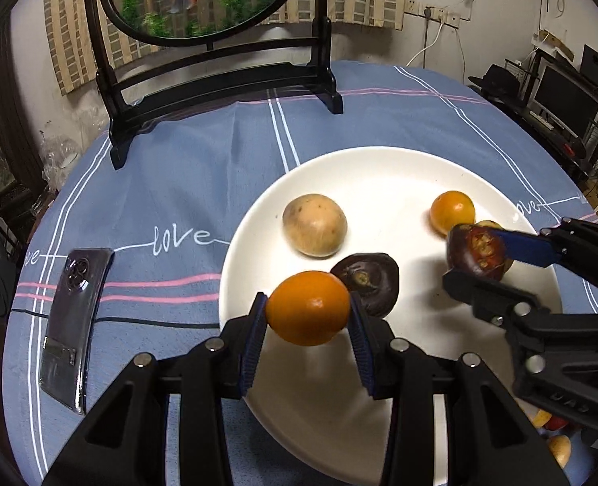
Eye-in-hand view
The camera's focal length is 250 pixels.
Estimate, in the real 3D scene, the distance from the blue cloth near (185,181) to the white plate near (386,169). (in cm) I get 19.5 centimetres.
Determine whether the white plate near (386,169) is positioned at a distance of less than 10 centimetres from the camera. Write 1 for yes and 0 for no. 0
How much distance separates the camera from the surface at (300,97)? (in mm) I'd say 359 millimetres.
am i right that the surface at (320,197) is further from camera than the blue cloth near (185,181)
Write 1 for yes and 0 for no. 0
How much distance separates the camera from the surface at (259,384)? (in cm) It's about 10.8 centimetres away.
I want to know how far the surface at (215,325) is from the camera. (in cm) 15.0 centimetres or so.
